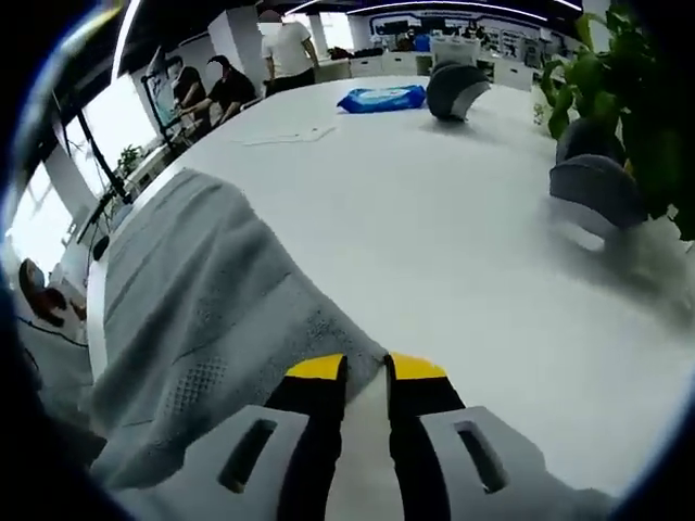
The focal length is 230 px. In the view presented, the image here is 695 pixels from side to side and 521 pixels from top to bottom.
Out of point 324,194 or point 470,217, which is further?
point 324,194

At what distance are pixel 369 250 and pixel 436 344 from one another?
0.284 feet

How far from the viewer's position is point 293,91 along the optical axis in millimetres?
815

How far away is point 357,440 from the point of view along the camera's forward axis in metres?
0.096

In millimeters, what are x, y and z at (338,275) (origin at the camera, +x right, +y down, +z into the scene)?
(-16, 16, 169)

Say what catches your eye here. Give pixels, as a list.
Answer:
- towel (196, 315)

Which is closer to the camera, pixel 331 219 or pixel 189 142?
pixel 331 219

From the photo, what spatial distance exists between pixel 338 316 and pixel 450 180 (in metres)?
0.172

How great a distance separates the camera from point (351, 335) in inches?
5.14

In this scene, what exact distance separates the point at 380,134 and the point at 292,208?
18.5cm

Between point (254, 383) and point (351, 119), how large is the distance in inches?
16.56

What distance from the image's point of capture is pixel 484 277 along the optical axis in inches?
5.66

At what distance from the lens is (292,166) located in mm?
292

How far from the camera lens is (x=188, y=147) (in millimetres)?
1626

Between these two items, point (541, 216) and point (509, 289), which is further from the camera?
point (541, 216)

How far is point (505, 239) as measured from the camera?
159 millimetres

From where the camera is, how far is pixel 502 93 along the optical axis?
0.436 m

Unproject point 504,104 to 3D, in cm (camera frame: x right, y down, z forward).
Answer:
(33.5, -34.4, 36.9)
